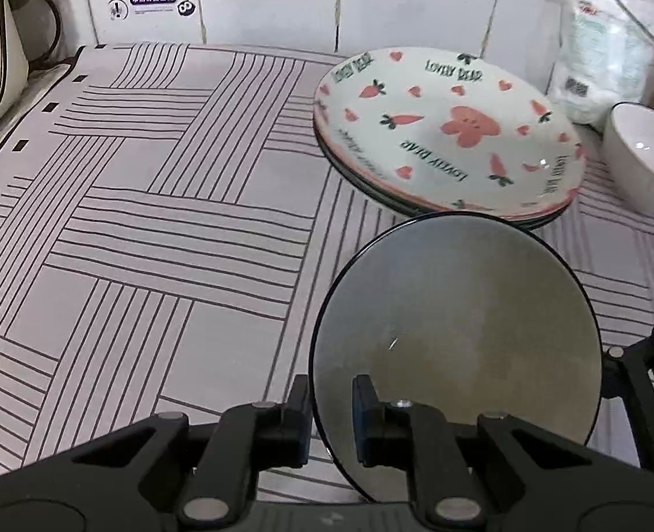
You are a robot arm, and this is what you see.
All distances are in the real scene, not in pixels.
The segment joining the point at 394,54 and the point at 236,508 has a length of 34.8 cm.
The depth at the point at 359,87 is 31.3 cm.
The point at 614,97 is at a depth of 31.0 cm.
